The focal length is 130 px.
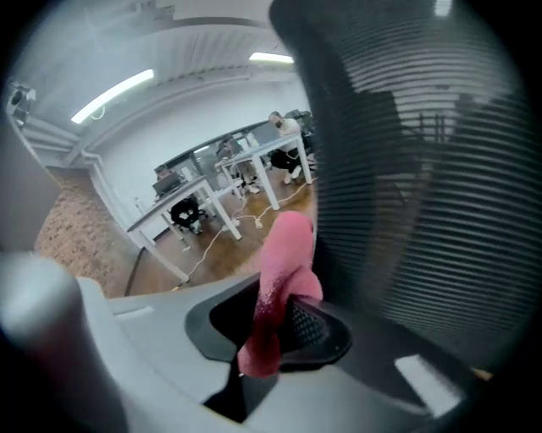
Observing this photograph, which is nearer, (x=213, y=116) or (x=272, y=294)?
(x=272, y=294)

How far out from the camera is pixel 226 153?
2.094 metres

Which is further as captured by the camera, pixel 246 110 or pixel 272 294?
pixel 246 110

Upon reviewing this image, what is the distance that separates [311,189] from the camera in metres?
1.735

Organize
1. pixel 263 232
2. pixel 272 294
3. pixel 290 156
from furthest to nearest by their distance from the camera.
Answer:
pixel 290 156 → pixel 263 232 → pixel 272 294

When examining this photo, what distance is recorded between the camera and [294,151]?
5.602 feet

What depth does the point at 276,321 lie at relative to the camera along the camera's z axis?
8.1 centimetres

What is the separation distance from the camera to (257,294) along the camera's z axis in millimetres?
86

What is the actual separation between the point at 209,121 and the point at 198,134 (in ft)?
1.396

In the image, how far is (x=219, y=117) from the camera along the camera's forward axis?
8.364 ft

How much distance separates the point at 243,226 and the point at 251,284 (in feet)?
4.942

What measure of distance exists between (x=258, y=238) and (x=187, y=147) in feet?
9.020

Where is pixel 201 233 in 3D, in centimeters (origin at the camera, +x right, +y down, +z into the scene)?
(-107.9, 31.7, 180.5)

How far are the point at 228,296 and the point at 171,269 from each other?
1452 mm

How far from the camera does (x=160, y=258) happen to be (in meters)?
0.958

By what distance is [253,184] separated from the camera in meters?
2.404

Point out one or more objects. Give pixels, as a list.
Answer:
- pink cloth (283, 254)

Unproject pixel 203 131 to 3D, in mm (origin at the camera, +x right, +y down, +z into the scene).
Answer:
(-1586, -1923, 2485)
